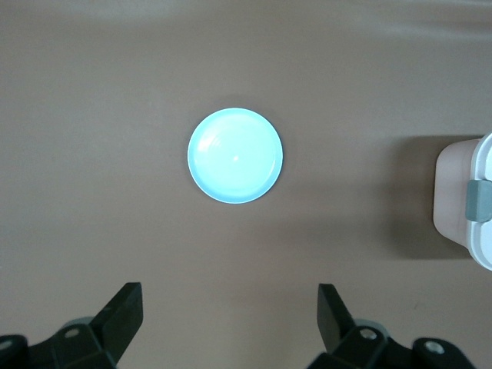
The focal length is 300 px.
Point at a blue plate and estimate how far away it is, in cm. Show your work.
Location: (236, 156)
Edge pixels: (187, 156), (283, 156)
Size in the image = 283 - 187 = 96 px
True size ≈ 18.9 cm
Depth = focal length · true size / size in the image = 300 · 18.9 / 96 = 59.1 cm
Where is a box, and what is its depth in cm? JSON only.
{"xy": [469, 201], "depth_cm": 46.6}
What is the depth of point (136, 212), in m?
0.61
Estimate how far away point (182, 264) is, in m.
0.62
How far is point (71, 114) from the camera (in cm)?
58.9
